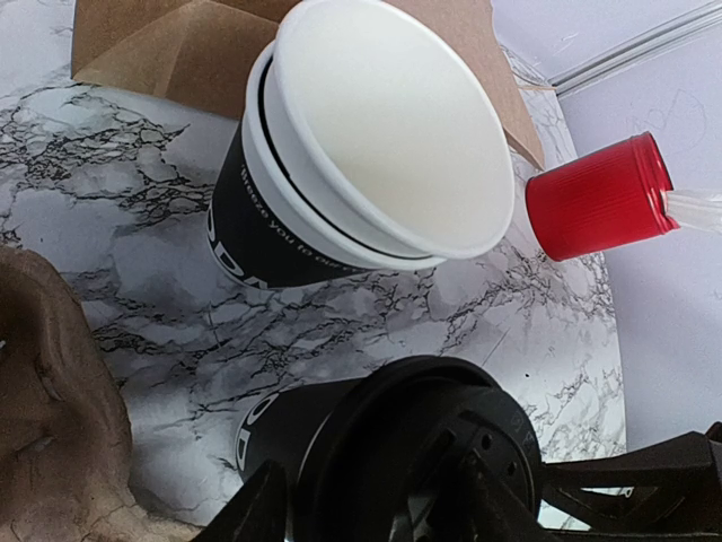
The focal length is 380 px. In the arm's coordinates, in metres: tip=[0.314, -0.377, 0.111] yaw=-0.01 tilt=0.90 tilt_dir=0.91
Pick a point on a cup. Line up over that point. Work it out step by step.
Cup: pixel (369, 448)
Where the gripper would land: (371, 476)
Error right in the image ≈ -0.007 m
Error up in the image ≈ 0.010 m
Image right, in the arm's axes = (cos(yaw), sin(yaw)) = (cos(-0.01), sin(-0.01)) = (1.000, -0.010)
Image up, in the arm's axes = (-sin(yaw), cos(yaw)) = (0.010, 1.000)
Move = error right × image right + error up × image up = -0.007 × (1.000, -0.010) + 0.010 × (0.010, 1.000) = (-0.007, 0.010) m
Target = tip + move = (0.314, -0.377) + (-0.007, 0.010) = (0.307, -0.367) m
Length of the move = √((-0.007)² + 0.010²) = 0.012 m
Lined up to begin with (within 0.02 m)? 0.012 < 0.02, so yes
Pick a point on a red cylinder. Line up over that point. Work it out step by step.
Red cylinder: pixel (600, 202)
Where the gripper would land: (371, 476)
Error right in the image ≈ 0.302 m
Error up in the image ≈ 0.176 m
Image right, in the arm's axes = (cos(yaw), sin(yaw)) = (cos(-0.01), sin(-0.01)) = (1.000, -0.010)
Image up, in the arm's axes = (-sin(yaw), cos(yaw)) = (0.010, 1.000)
Move = error right × image right + error up × image up = 0.302 × (1.000, -0.010) + 0.176 × (0.010, 1.000) = (0.304, 0.173) m
Target = tip + move = (0.314, -0.377) + (0.304, 0.173) = (0.618, -0.204) m
Length of the move = √(0.304² + 0.173²) = 0.350 m
Lined up to begin with (within 0.02 m)? 0.350 ≥ 0.02, so no
